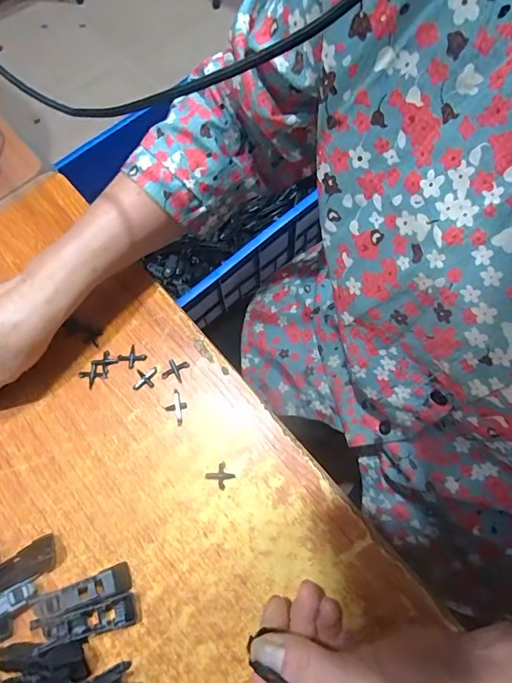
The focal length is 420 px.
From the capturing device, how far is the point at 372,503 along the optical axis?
432 millimetres

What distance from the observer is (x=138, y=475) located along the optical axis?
33.1 cm

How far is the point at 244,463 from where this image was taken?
0.329 m

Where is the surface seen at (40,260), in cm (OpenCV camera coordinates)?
(-16.0, -6.0, 31.4)

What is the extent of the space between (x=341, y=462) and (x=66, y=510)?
1.897 feet

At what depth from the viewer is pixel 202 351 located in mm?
363

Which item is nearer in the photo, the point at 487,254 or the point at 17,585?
the point at 487,254

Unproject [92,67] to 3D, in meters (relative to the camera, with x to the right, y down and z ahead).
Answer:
(-0.561, -0.937, 1.453)

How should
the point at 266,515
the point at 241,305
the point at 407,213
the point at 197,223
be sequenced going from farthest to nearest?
the point at 241,305 → the point at 197,223 → the point at 266,515 → the point at 407,213

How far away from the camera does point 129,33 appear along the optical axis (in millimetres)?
1489

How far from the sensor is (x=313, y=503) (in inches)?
12.44

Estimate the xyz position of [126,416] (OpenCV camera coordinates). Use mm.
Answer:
(-106, 61, 347)

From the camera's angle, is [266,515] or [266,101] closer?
[266,101]

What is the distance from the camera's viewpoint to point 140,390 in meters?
0.352

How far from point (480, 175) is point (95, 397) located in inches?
12.25

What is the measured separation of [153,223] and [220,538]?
245mm

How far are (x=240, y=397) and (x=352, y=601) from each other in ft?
0.540

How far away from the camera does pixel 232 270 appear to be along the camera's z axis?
0.747 meters

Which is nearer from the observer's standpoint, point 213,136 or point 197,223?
point 213,136

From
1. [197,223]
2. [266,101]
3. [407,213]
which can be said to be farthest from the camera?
[197,223]

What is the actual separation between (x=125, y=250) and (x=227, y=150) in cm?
11.4

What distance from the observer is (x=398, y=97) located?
0.212 meters

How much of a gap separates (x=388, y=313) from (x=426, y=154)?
0.097 meters
